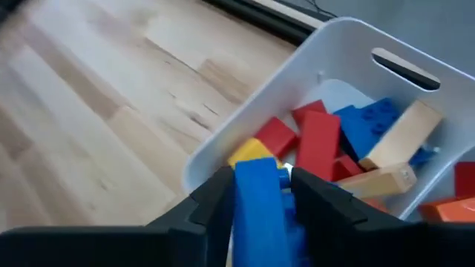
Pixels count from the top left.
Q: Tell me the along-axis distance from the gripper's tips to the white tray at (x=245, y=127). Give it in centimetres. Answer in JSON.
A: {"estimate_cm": 10.5}
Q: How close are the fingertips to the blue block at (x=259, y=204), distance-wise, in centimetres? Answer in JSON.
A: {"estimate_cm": 2.1}
